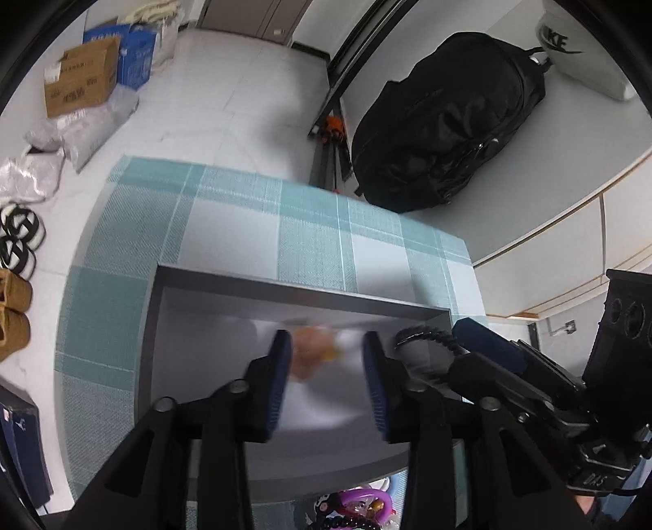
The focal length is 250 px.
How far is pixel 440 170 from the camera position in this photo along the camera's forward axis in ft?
1.213

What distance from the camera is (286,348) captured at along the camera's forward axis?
103 millimetres

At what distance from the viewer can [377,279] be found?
0.227 metres

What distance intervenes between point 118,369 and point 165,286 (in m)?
0.067

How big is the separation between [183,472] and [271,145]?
97.3cm

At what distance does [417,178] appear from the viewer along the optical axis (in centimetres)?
39.8

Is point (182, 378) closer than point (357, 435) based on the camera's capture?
Yes

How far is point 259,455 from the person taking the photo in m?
0.122

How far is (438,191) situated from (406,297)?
0.261 m

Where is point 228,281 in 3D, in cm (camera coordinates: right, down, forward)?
(-4.3, 0.2, 10.6)

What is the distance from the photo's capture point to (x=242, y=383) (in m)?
0.077

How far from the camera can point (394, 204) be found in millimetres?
466

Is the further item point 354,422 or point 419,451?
point 354,422

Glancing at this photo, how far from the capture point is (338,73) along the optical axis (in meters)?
1.328

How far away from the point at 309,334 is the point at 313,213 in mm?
110

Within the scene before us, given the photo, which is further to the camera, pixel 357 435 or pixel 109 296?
pixel 357 435

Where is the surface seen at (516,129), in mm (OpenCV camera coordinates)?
(318, -248, 269)

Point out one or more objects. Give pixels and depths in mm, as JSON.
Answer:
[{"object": "grey box", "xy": [228, 285], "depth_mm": 110}]
